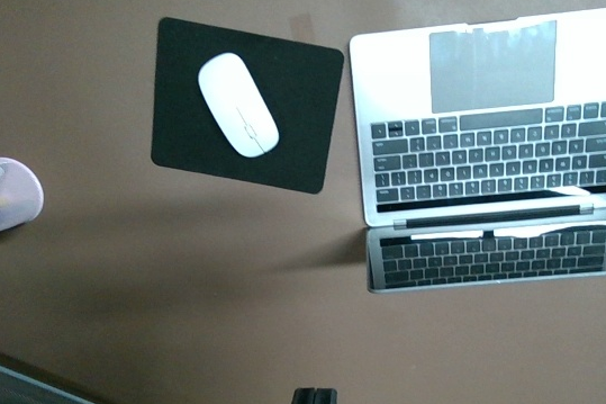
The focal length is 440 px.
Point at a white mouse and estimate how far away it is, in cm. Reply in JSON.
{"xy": [238, 104], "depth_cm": 46.9}
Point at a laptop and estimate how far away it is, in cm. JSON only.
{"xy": [491, 132], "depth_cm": 48.5}
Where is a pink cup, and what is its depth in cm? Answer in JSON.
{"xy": [8, 197], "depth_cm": 48.4}
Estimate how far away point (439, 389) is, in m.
0.593
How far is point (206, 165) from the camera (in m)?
0.512
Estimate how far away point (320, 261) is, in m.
0.544
